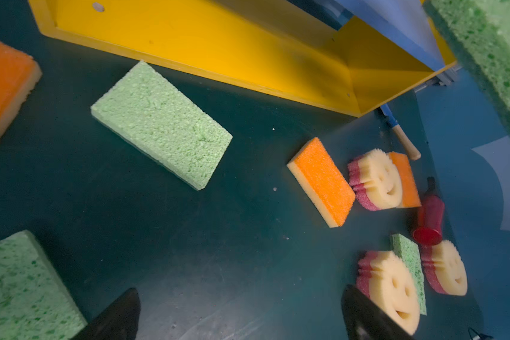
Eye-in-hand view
If an editor dragged the two together until they overlapped, respecting occlusion by depth, which of the green sponge at (144, 109) or the orange sponge at (321, 180) would stay fully visible?
Options: the green sponge | the orange sponge
-> the green sponge
If I tell you to grab whichever is farther left in the image, which do you take, the orange sponge at (321, 180) or the green sponge at (144, 109)?
Options: the green sponge | the orange sponge
-> the green sponge
If the photo is flipped horizontally, on which side of the green sponge at (144, 109) would the orange sponge at (321, 180) appear: left or right?
Options: left | right
-> left
